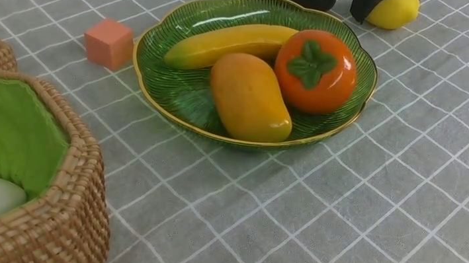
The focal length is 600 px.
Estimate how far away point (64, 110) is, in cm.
41.2
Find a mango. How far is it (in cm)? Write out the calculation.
Position in the image: (252, 110)
Edge pixels: (217, 111), (279, 89)
Size in pixels = sqrt((279 - 217)^2 + (111 - 89)^2) = 66 px
Real size ≈ 6.1 cm
Depth = focal length * real size / size in pixels = 600 * 6.1 / 66 = 55.5 cm
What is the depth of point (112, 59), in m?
0.62
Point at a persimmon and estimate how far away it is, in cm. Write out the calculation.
Position in the image: (313, 63)
Edge pixels: (315, 30), (315, 113)
Size in pixels = 113 - 30 = 83 px
Real size ≈ 8.5 cm
Depth = focal length * real size / size in pixels = 600 * 8.5 / 83 = 61.4 cm
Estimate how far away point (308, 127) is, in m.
0.60
